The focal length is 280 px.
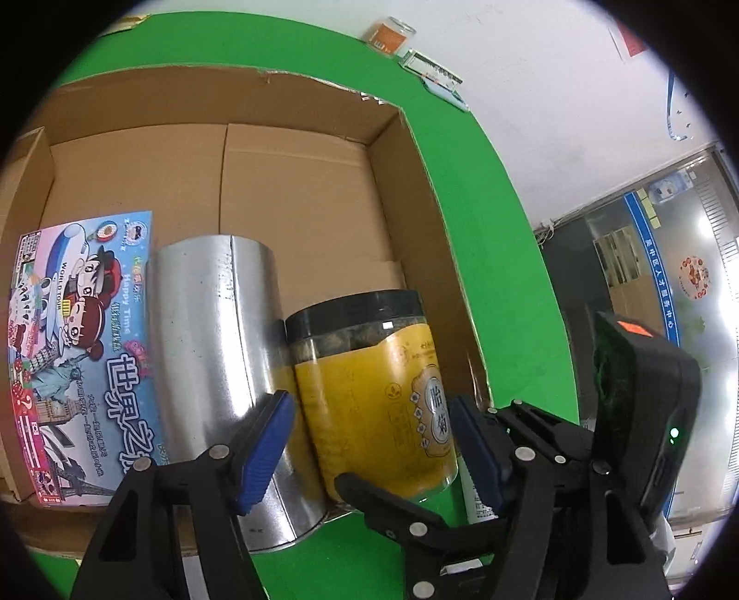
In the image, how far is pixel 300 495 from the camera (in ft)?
0.36

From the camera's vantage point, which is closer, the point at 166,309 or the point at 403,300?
the point at 166,309

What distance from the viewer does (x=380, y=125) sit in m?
0.27

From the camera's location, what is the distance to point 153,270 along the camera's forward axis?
0.11 metres

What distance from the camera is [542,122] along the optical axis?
78.8cm

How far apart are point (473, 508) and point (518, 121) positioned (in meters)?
1.22

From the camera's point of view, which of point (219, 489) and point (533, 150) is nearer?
point (219, 489)

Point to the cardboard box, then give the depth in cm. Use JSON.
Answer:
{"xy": [439, 230], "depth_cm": 23.5}

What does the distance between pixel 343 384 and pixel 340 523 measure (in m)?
0.15

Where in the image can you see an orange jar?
[390,36]

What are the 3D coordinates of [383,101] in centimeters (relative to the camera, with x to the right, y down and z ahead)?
(1.5, -23.4, 24.0)

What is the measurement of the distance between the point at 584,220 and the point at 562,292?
2.096ft

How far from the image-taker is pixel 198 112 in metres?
0.18

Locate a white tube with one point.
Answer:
[475, 503]

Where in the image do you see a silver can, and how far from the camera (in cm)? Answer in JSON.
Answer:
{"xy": [208, 346], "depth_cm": 10.7}

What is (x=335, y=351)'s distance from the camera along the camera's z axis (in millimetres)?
132

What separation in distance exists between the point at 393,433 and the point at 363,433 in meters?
0.01

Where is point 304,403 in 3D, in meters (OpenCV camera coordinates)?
(-0.033, 0.043, 0.138)

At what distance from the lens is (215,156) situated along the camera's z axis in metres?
0.20

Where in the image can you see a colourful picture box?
(78, 350)

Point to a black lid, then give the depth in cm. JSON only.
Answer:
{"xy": [354, 314], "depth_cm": 13.4}

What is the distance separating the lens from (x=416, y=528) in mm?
87

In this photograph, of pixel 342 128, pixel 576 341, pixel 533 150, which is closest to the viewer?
pixel 342 128
